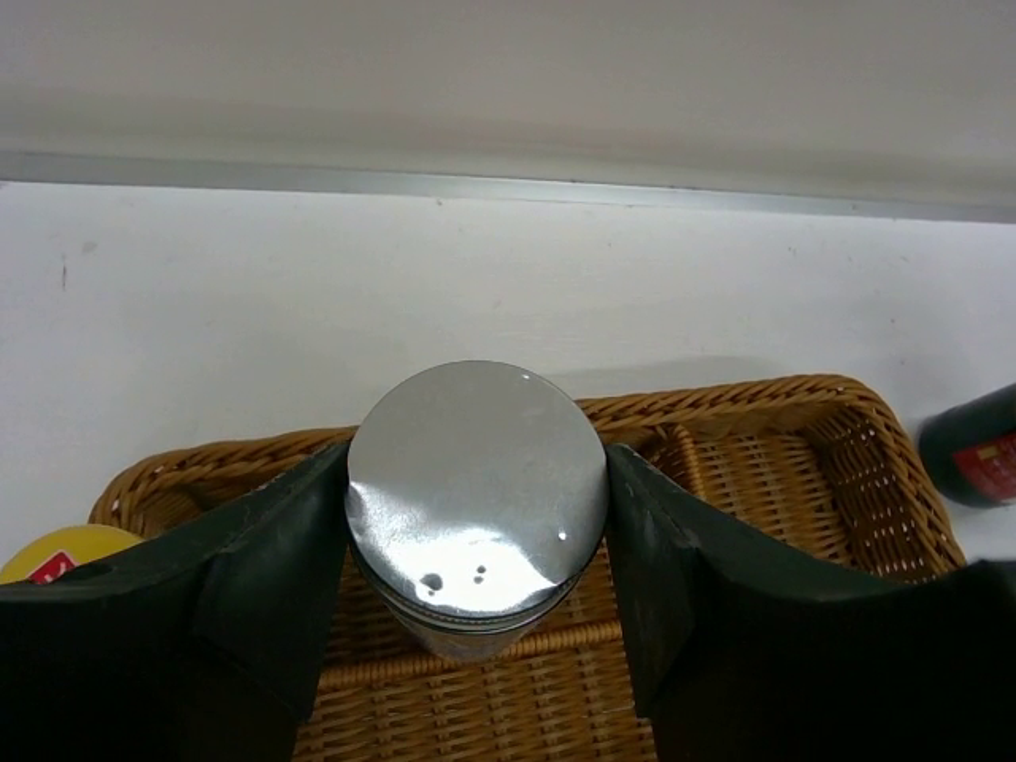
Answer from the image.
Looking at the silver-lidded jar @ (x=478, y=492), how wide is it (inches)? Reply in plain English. Maybe 2.3 inches.
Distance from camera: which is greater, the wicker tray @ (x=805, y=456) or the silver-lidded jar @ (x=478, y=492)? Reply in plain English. The wicker tray is further.
